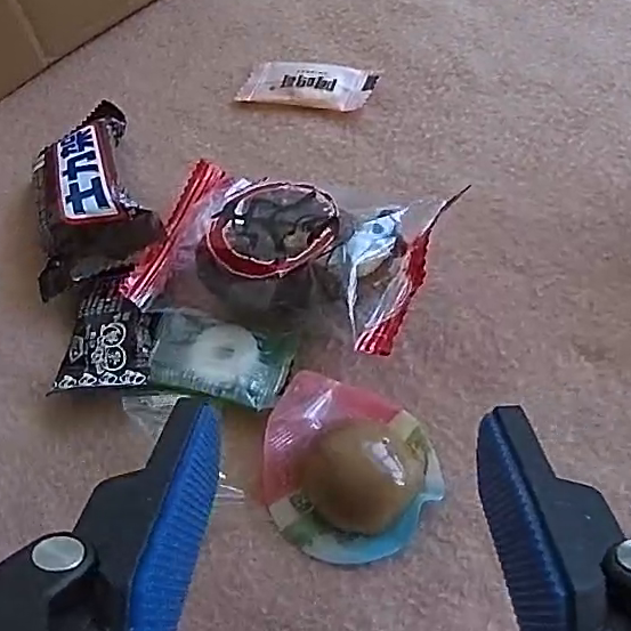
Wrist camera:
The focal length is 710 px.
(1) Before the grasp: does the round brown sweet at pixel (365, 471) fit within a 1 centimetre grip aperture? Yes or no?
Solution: no
